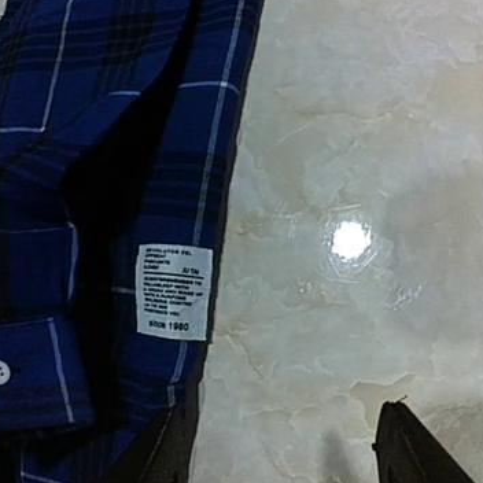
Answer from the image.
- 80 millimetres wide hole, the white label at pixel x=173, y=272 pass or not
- yes
